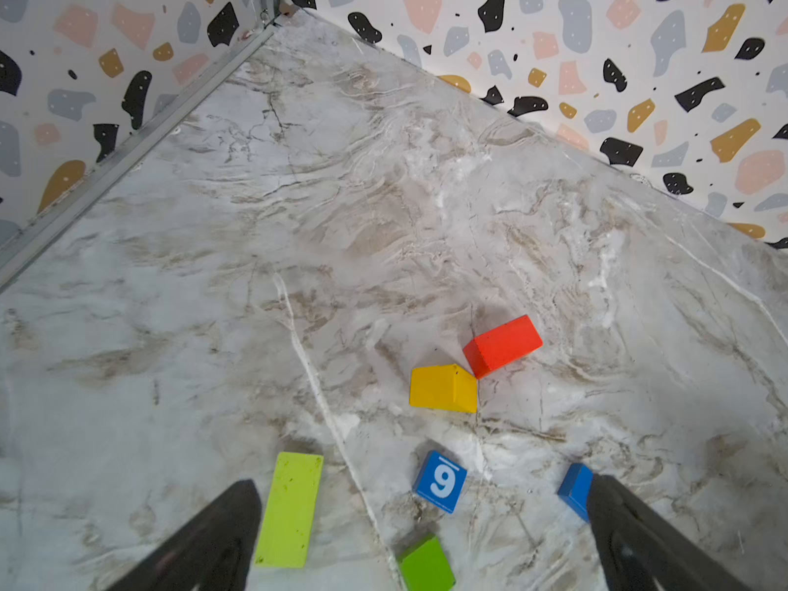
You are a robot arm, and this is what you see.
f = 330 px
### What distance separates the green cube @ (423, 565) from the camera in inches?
8.6in

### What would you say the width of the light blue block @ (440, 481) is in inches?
1.3in

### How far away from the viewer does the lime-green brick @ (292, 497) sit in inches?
8.6in

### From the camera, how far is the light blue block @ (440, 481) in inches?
9.5in

